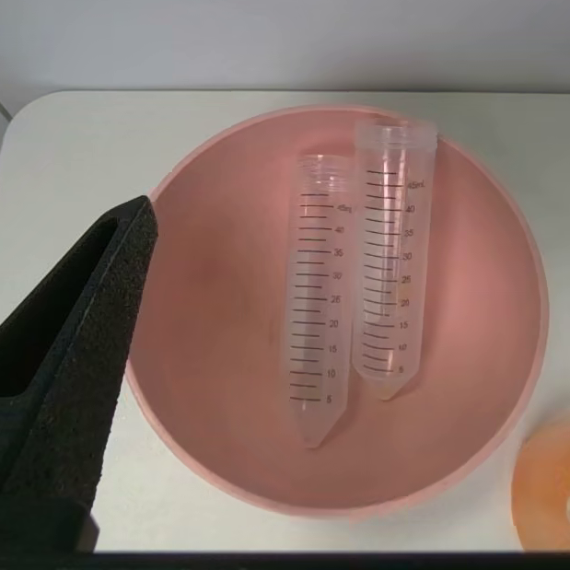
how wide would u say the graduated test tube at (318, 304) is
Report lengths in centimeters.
Roughly 2.7 centimeters
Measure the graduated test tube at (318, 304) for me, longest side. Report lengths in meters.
Roughly 0.120 meters
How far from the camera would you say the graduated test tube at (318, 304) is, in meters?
Roughly 0.238 meters
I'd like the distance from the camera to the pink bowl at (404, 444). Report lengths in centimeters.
Roughly 22.6 centimeters
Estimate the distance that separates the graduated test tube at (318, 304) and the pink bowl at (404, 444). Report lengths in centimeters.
Roughly 6.3 centimeters
